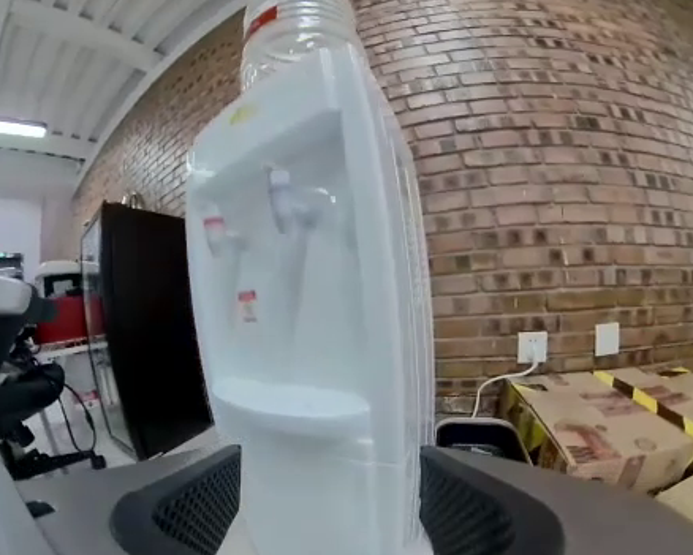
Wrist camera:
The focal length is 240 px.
Where along the depth axis is the spot at (299, 516), counting from the camera? -> 227 millimetres
At what distance from the camera does the spot at (336, 181) appear? -> 230 millimetres
Estimate how far from the lens the spot at (212, 326) is. -> 308 millimetres
How far is the spot at (388, 500) from me, looking through this camera? -> 181 millimetres
If I'm looking through this camera, how far away is the spot at (355, 309)? -> 227 millimetres
Where along the depth axis is the spot at (171, 128), counting from the camera? -> 1169 millimetres
Could you work out the distance between the spot at (537, 266) and the spot at (355, 309)? -> 648 millimetres
